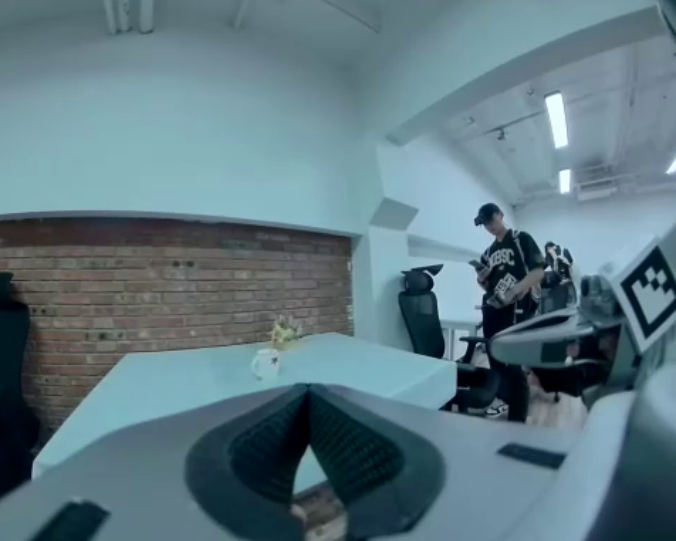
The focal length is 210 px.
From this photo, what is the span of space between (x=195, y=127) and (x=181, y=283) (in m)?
0.840

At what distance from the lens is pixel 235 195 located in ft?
3.227

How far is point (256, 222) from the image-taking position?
1077 mm

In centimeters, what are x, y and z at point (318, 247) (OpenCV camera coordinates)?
(-12.6, -15.3, 142.0)

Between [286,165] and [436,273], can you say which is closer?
[286,165]

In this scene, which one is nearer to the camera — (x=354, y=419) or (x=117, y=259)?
(x=354, y=419)

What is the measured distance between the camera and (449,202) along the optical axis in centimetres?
246.3

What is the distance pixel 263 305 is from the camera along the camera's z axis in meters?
1.153

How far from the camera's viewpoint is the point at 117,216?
690mm

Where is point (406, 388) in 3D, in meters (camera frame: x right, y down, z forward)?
(0.210, 0.345, 0.577)

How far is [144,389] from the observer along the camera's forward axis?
0.433 metres

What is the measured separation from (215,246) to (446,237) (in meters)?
2.226

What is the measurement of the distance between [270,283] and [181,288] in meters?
0.489

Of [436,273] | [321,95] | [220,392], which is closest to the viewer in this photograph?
[220,392]

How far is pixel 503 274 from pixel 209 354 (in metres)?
1.960

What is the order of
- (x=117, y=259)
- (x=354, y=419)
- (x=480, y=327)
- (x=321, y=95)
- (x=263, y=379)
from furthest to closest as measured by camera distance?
1. (x=480, y=327)
2. (x=321, y=95)
3. (x=117, y=259)
4. (x=263, y=379)
5. (x=354, y=419)

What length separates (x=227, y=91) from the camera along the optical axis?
98.3 cm

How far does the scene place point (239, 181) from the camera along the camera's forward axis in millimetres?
1002

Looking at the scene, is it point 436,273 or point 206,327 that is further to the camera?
point 436,273

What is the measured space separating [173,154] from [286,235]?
0.767 meters

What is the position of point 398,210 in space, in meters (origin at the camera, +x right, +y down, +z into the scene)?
(0.427, -0.419, 1.478)

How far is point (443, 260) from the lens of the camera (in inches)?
96.64

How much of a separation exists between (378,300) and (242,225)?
3.203 ft
